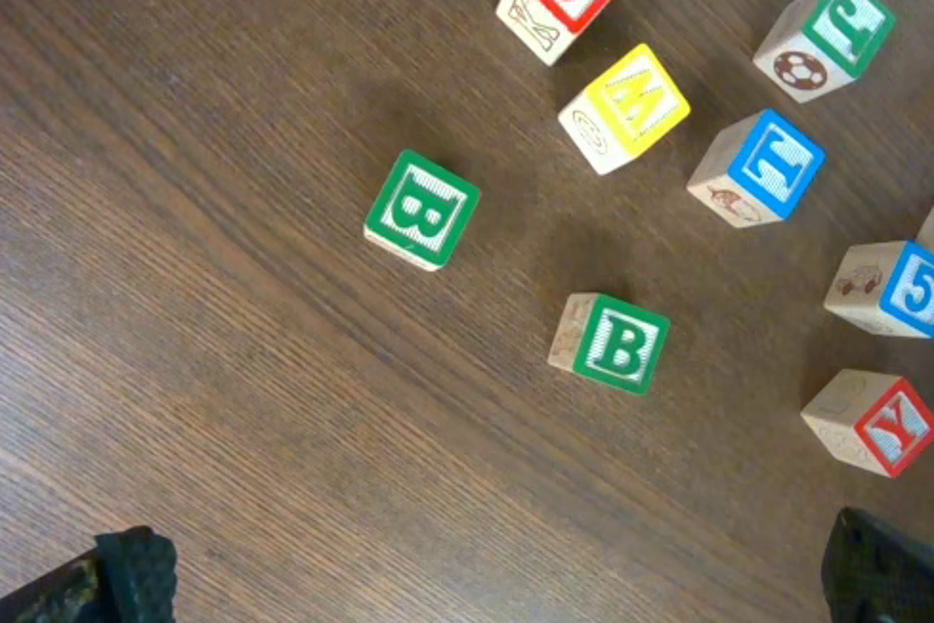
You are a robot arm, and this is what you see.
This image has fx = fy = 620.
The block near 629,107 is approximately 0.04 m in width.
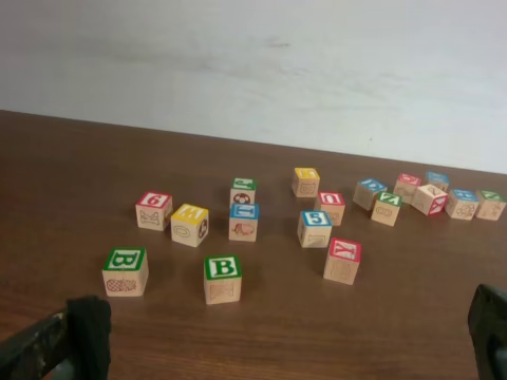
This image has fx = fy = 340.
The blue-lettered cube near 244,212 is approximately 0.03 m in width.
